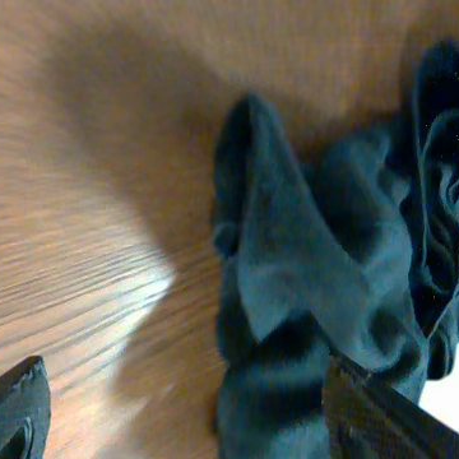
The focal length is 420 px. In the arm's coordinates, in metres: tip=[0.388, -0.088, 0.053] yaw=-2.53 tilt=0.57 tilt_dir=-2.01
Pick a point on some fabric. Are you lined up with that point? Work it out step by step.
Fabric: at (435, 256)
Where the gripper would land: (99, 292)
Gap right in the image ≈ 0.157 m
Gap up in the image ≈ 0.004 m
Image right, in the arm's axes = (cos(yaw), sin(yaw)) = (cos(-2.53), sin(-2.53)) = (-0.819, -0.574)
Image up, in the arm's axes = (-sin(yaw), cos(yaw)) = (0.574, -0.819)
Move = gap right · image right + gap up · image up = 0.157 · (-0.819, -0.574) + 0.004 · (0.574, -0.819) = (-0.126, -0.093) m
Target = tip + move = (0.388, -0.088) + (-0.126, -0.093) = (0.262, -0.181) m
Length of the move = √((-0.126)² + (-0.093)²) = 0.157 m
Lined up (within 0.02 m)? 0.157 ≥ 0.02, so no
